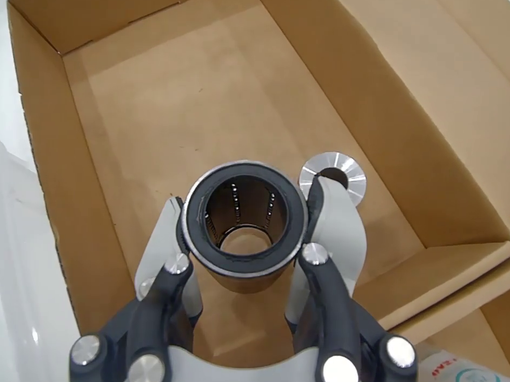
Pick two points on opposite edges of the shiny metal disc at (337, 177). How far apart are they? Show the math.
Physical size ≈ 3.8 cm
Endpoints: (301, 172), (365, 181)
Apparent size = sqrt((365 - 301)^2 + (181 - 172)^2) = 65 px
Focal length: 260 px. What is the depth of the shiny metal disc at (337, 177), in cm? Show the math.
Distance = focal length * physical size / apparent size = 260 * 3.8 / 65 = 15.2 cm
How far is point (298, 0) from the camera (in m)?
0.197
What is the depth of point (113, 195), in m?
0.205
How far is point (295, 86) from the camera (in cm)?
22.1
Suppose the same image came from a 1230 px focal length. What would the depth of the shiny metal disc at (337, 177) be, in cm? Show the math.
Distance = focal length * physical size / apparent size = 1230 * 3.8 / 65 = 71.9 cm
